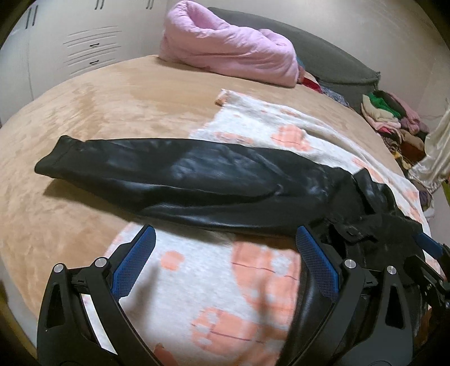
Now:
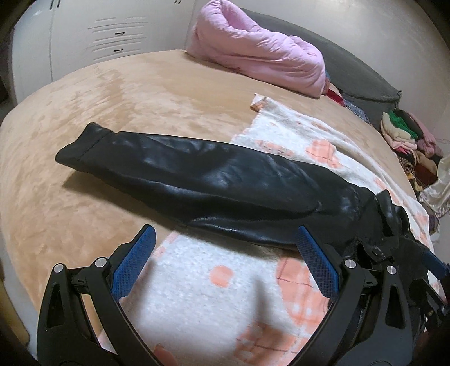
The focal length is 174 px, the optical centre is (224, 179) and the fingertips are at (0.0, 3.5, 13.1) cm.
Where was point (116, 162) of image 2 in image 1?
[81, 166]
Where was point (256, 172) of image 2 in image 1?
[210, 162]
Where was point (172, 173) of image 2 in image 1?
[130, 170]
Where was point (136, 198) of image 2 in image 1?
[98, 195]
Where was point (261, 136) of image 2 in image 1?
[221, 128]
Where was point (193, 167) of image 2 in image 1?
[150, 164]
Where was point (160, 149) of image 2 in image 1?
[121, 151]
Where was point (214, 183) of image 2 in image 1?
[167, 175]
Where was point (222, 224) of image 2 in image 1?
[170, 211]
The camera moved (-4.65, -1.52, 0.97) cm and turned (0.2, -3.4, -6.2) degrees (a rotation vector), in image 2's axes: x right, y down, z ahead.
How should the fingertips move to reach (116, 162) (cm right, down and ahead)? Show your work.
In image 1: (81, 166)
Lens distortion: too large to triangulate
Depth by eye ≈ 15.4 cm
Right of the camera ≈ -11.2 cm
Down from the camera ≈ -1.7 cm
From the fingertips = (right, down, depth) - fingertips = (-11.2, -1.7, 15.4) - (0.0, 3.5, 13.1) = (-11.2, -5.2, 2.3) cm
Is that point where the fingertips would close? no
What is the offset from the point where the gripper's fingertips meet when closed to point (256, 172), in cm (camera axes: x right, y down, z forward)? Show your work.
In image 1: (210, 162)
Lens distortion: small
Corrected for the turn = (210, 162) rotated by (-0.2, 3.4, 6.2) degrees = (222, 162)
Disparity in x = 222 - 256 = -34 px
Pixels from centre = 222 - 224 = -2 px
Depth = (focal length × move right - pixels from centre × move ahead) / disparity = (174 × (-4.65) - (-2) × 0.97) / (-34) = (-809.1 - (-1.94)) / (-34) = -807.16 / (-34) = 23.7 cm
Right of the camera = (x - centre x) × depth / focal length = (256 - 224) × 23.7 / 174 = 4.4 cm
Down from the camera = (y - centre y) × depth / focal length = (172 - 179) × 23.7 / 174 = -1.0 cm
From the fingertips = (right, down, depth) - fingertips = (4.4, -1.0, 23.7) - (0.0, 3.5, 13.1) = (4.4, -4.5, 10.6) cm
Is that point where the fingertips would close? no
